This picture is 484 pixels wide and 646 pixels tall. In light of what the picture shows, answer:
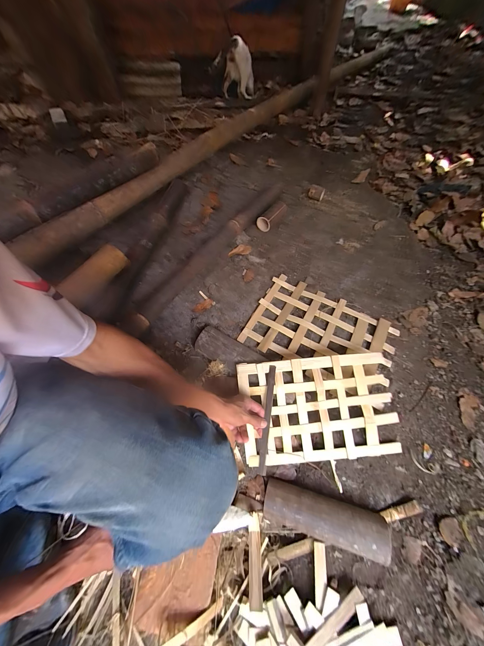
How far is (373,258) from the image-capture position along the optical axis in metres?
0.767

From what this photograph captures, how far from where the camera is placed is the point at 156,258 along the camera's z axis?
796 mm

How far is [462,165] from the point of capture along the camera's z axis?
42.56 inches

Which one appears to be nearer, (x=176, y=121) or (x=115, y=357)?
(x=115, y=357)

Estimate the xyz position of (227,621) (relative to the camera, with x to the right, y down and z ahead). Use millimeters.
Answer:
(-26, 518, 385)

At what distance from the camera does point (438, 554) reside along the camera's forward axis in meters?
0.413

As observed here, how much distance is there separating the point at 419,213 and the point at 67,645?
153.7 cm

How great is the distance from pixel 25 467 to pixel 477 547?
0.751 m

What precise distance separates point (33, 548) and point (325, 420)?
1.877 feet

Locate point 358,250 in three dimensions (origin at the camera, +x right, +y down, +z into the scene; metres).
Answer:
(0.410, -0.254, 0.786)

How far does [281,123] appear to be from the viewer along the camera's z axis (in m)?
1.260

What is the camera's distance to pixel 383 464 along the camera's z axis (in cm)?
49.0

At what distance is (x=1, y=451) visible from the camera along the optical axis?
10.71 inches

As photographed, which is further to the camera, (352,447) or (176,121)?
(176,121)

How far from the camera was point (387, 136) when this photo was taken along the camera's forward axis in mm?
1242

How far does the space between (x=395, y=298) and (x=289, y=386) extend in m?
0.464

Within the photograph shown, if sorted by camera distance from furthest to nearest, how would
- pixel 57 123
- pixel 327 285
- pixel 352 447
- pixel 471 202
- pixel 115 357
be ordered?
pixel 57 123 → pixel 471 202 → pixel 327 285 → pixel 352 447 → pixel 115 357

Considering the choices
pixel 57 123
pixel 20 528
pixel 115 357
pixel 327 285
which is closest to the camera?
pixel 115 357

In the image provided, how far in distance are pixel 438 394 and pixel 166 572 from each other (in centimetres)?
70.2

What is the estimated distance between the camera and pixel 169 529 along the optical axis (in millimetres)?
179

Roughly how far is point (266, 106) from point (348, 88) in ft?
3.264

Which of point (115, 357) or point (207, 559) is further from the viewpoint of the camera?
point (207, 559)

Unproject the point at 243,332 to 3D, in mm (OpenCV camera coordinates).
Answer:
(4, 28, 635)
